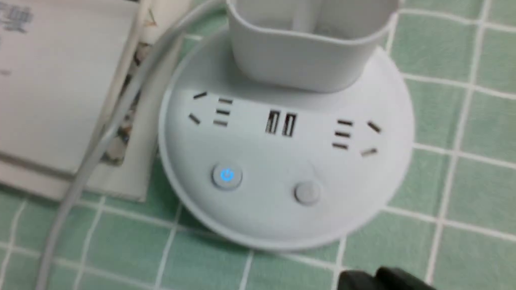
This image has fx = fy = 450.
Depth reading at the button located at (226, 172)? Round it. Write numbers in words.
Twenty-four centimetres
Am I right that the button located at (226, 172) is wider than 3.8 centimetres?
No
